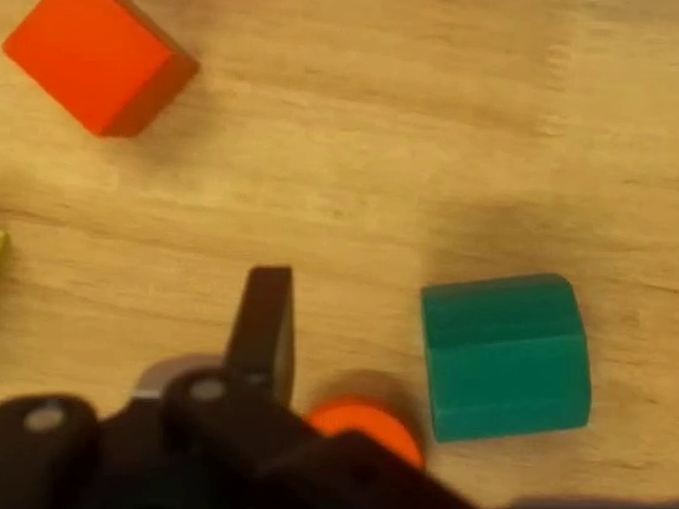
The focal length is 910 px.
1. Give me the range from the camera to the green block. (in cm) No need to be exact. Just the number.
22
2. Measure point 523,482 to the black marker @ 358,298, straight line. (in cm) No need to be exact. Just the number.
not found
